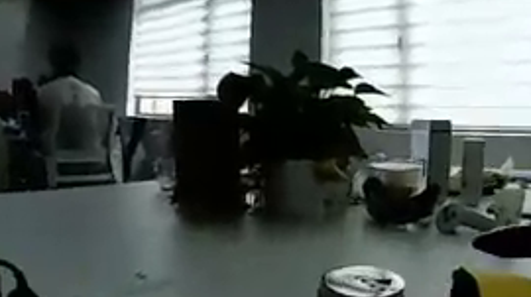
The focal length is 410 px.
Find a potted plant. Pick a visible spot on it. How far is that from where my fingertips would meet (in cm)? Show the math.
Where the fingertips would meet: at (220, 254), depth: about 12.4 cm
Potted plant: at (301, 118), depth: about 88.7 cm
Ahead = object depth - fingertip depth = 88.7 - 12.4 = 76.3 cm
Right of the fingertips: about 16.1 cm
Down from the fingertips: about 0.2 cm
Distance = sqrt(ahead^2 + right^2 + down^2) = sqrt(76.3^2 + 16.1^2 + 0.2^2) = 78.0 cm
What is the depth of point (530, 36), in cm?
183.2
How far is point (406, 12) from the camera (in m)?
2.385
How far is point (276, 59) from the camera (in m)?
3.038
